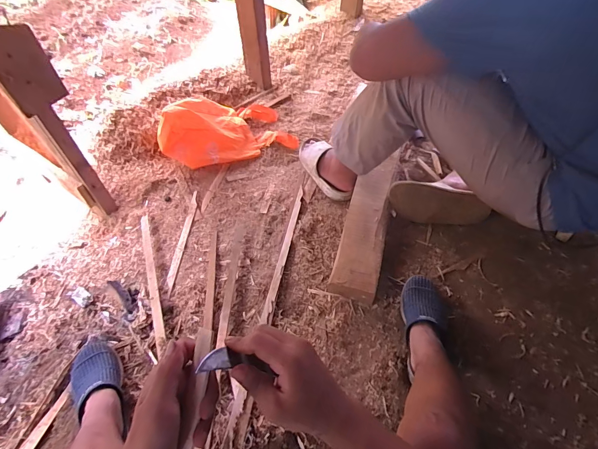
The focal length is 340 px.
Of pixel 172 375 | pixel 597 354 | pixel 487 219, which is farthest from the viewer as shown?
pixel 487 219

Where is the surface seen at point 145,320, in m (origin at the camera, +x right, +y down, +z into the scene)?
(-0.407, 0.254, 0.912)

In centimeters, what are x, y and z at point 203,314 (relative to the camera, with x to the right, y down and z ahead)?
(-25.4, 23.8, 91.4)

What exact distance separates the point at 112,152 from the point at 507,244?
51.96 inches

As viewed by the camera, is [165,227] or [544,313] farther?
[165,227]

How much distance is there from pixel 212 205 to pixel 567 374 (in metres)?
1.069

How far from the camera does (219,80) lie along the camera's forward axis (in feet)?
4.977

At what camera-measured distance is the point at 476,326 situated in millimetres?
842

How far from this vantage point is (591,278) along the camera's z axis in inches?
35.46

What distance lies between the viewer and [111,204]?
1160 millimetres

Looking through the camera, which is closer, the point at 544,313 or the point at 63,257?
the point at 544,313

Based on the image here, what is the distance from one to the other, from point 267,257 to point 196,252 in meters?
0.224

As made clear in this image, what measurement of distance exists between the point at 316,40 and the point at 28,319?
172.7 cm

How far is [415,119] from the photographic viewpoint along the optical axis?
30.76 inches

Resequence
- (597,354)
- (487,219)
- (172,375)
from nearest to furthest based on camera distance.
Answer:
(172,375), (597,354), (487,219)

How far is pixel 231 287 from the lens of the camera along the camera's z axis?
94.7cm

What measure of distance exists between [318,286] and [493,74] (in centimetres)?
62.6

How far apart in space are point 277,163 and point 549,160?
86.9 cm

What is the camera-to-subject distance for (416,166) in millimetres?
1200

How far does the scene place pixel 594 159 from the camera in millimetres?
624

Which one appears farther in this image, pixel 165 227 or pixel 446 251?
pixel 165 227

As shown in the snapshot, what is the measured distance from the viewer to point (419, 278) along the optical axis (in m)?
0.887

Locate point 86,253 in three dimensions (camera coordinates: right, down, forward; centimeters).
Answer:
(-68.1, 9.3, 110.4)
